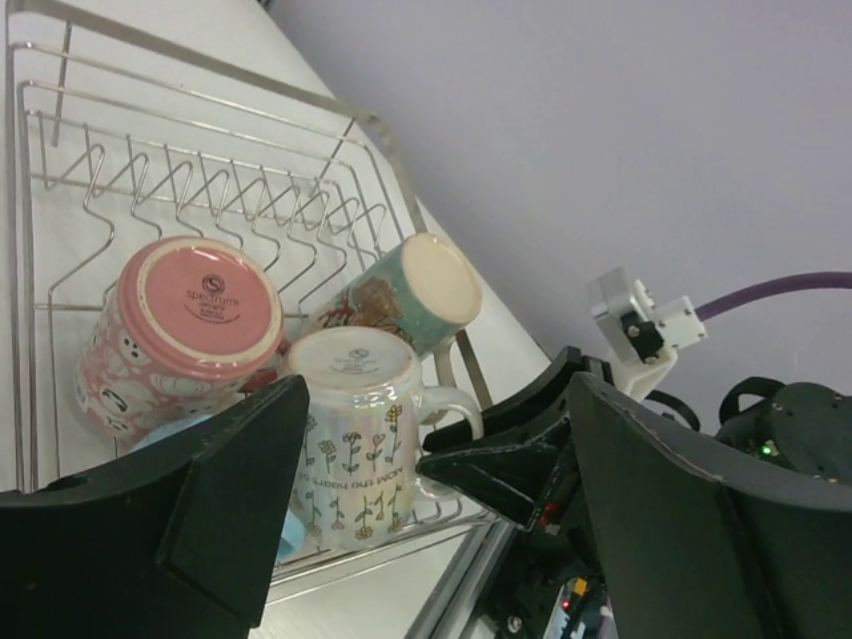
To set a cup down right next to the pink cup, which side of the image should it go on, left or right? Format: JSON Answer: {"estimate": "left"}
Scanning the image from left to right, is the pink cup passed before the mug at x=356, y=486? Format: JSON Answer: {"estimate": "yes"}
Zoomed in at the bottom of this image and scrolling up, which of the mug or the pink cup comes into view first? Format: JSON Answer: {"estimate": "the mug"}
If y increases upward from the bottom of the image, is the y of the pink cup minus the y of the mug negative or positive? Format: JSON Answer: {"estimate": "positive"}
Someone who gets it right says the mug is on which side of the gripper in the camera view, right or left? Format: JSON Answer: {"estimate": "left"}
